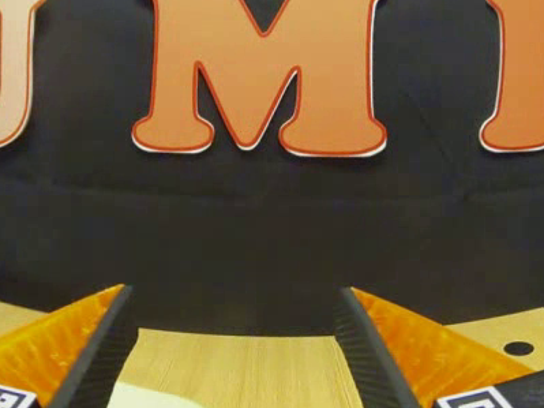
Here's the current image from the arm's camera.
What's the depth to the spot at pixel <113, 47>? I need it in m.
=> Around 0.583 m.
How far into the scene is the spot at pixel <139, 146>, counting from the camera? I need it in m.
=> 0.633 m.
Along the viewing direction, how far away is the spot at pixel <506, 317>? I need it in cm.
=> That's 79.3 cm.
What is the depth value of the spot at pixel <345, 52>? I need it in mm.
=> 587 mm from the camera.
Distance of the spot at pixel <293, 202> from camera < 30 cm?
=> No.
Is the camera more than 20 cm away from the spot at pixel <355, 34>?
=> Yes.
